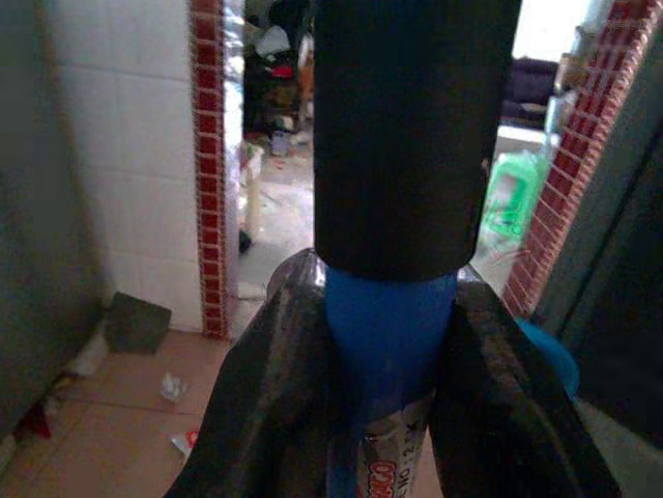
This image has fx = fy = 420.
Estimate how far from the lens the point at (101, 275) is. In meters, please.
It's roughly 1.094 meters from the lens.
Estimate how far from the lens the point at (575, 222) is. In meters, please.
It's roughly 0.995 meters from the lens.
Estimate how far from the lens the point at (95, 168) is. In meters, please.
It's roughly 0.982 meters from the lens.
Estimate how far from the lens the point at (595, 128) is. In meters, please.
It's roughly 0.932 meters from the lens.
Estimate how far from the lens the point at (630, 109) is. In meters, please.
It's roughly 0.880 meters from the lens.
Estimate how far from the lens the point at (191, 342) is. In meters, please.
It's roughly 1.150 meters from the lens.
